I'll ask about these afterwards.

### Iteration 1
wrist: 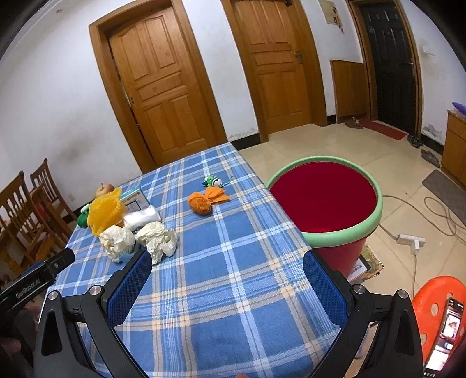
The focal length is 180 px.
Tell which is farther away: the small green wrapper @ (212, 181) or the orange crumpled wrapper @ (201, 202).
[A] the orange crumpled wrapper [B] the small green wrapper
B
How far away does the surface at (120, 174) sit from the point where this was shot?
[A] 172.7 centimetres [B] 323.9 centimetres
A
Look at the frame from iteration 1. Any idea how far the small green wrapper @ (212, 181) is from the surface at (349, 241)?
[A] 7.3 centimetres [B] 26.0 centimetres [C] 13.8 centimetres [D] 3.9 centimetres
B
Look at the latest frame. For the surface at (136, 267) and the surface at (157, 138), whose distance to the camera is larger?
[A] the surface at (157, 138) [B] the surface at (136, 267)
A

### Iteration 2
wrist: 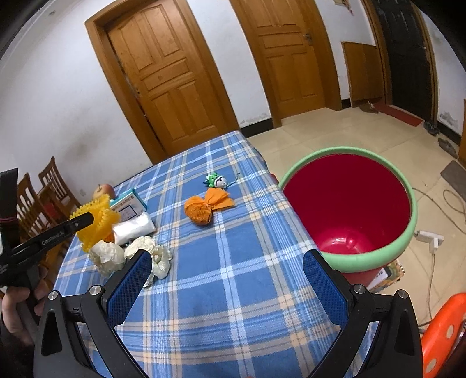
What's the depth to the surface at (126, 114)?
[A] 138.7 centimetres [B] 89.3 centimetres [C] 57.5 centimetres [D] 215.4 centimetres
A
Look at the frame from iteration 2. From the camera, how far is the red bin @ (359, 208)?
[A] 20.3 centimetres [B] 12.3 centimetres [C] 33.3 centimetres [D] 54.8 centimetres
C

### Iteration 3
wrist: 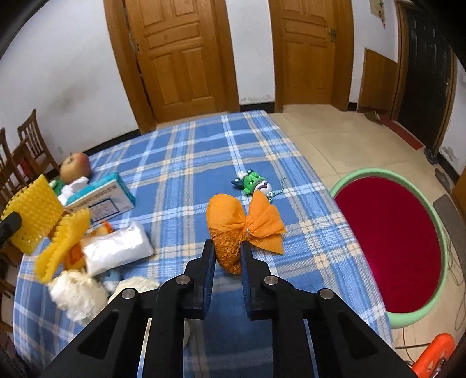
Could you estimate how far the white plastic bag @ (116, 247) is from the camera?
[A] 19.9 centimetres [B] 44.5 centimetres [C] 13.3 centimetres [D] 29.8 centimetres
C
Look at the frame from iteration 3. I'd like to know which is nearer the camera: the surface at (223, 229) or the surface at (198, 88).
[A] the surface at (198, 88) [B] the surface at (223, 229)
B
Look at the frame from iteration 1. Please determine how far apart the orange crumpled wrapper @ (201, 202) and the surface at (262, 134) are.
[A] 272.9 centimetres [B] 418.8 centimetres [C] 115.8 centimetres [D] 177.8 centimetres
D
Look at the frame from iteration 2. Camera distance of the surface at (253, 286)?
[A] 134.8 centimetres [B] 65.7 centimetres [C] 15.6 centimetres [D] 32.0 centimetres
C
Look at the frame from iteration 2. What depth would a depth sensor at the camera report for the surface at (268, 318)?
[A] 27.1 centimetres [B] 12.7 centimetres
B
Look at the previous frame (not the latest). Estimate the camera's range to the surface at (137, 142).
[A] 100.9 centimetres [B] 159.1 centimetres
B
